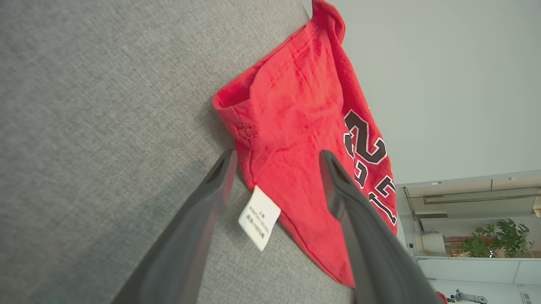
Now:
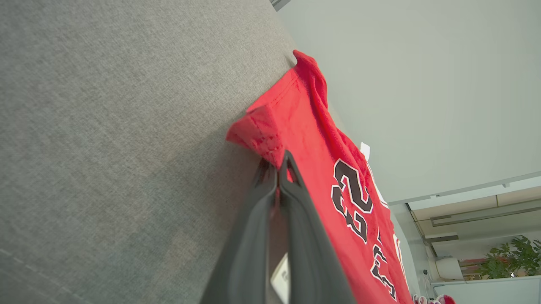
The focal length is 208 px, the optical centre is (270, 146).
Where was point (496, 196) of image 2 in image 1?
[491, 181]
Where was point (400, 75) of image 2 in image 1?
[422, 50]
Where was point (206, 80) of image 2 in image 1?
[159, 54]
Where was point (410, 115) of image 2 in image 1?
[426, 97]
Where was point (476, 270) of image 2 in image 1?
[459, 246]
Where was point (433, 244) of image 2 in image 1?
[421, 219]
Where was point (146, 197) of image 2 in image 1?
[46, 259]
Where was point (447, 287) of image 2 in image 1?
[430, 261]
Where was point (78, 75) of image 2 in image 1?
out of view
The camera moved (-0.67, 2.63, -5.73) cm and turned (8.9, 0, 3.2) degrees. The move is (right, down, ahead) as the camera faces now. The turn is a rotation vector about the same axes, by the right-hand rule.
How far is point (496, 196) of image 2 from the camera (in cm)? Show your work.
Same point in image 1: (491, 181)
Lens distortion: too large to triangulate
Depth ≈ 271.7 cm
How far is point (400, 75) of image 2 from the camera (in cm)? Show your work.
Same point in image 1: (422, 50)
Lens distortion: small
Without the rotation = (422, 50) rotated by (-8.9, 0, -3.2) degrees = (409, 79)
Parallax in x = 409 - 400 = 9 px, too small to triangulate
Depth ≈ 63.9 cm
